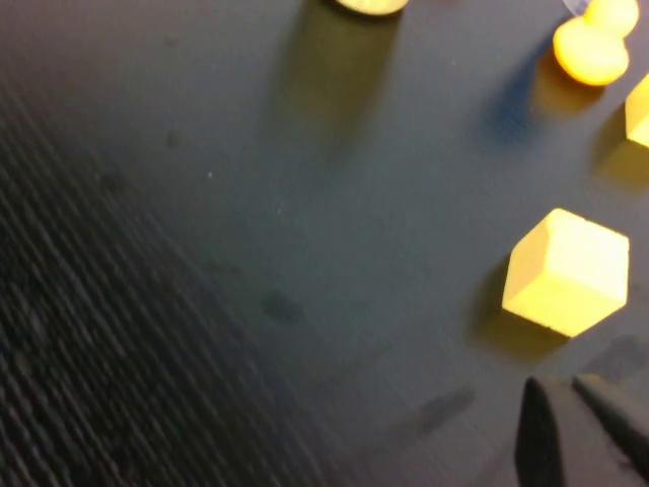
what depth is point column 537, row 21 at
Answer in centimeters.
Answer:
40.7 centimeters.
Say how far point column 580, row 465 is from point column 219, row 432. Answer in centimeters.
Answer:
15.4 centimeters.
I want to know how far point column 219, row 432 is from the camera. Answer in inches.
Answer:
8.5 inches.
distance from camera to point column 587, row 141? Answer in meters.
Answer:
0.357 meters.
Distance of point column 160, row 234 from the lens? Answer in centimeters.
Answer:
25.2 centimeters.
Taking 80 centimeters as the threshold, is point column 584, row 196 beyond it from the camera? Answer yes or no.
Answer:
No.
